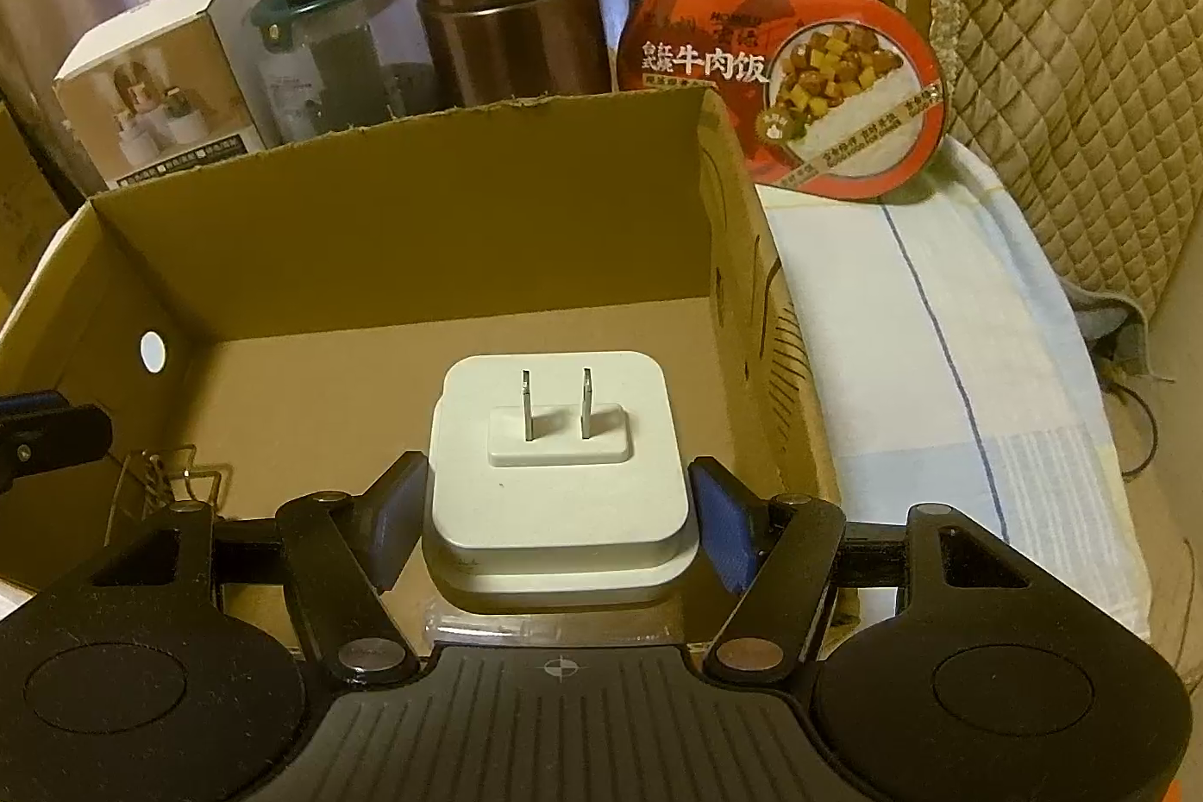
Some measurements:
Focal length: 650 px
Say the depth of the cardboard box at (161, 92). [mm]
336 mm
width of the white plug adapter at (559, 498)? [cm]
4.9 cm
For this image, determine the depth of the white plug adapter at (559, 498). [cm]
11.6 cm
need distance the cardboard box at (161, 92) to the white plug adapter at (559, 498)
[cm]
37.9 cm
